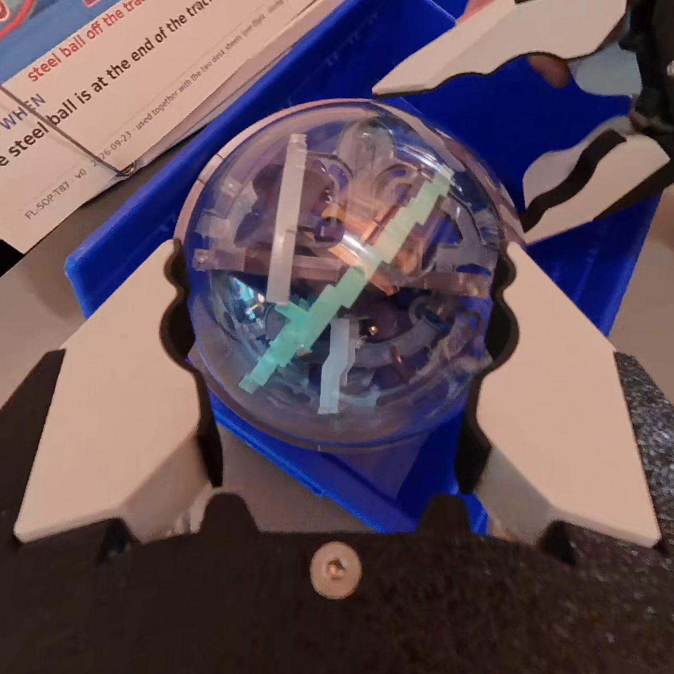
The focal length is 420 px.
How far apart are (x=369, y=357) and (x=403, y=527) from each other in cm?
12.1

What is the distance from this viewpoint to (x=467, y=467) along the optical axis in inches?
3.07

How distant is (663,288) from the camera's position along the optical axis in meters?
0.361

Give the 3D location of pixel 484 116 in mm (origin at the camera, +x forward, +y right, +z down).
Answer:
(301, 114, -171)

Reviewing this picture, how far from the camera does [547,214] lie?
207mm

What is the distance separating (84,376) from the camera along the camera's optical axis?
83 millimetres

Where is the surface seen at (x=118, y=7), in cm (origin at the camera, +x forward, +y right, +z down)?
(14.0, -8.1, -12.2)

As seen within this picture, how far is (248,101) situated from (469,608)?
20.3cm

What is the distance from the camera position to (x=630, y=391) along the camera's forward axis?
8.0 cm

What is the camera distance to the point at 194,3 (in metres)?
0.157

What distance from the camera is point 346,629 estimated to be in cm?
5.0

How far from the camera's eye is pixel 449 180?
0.146 metres

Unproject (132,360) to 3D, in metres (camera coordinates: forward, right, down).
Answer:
(0.086, -0.041, 0.004)

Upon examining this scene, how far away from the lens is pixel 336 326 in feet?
0.452
